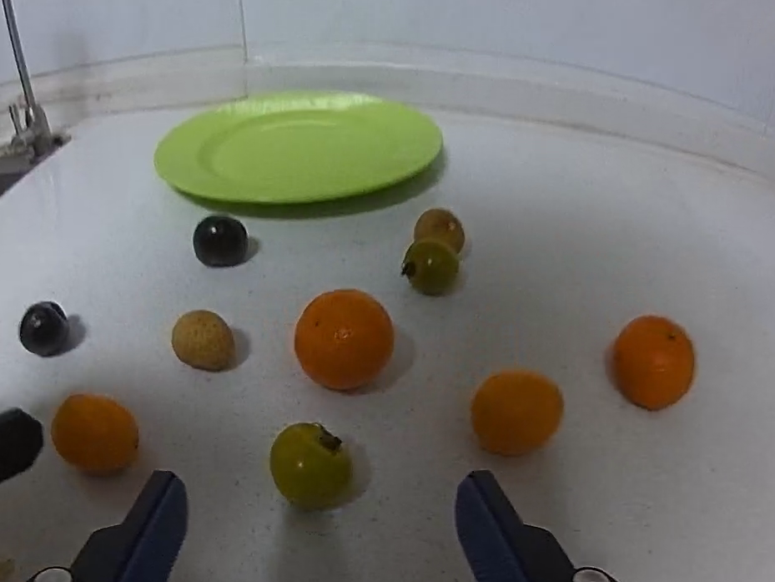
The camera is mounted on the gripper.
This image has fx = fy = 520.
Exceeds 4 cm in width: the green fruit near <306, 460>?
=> Nope
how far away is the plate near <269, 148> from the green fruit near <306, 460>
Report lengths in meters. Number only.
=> 0.297
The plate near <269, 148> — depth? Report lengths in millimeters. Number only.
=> 389
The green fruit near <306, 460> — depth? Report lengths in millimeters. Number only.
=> 164
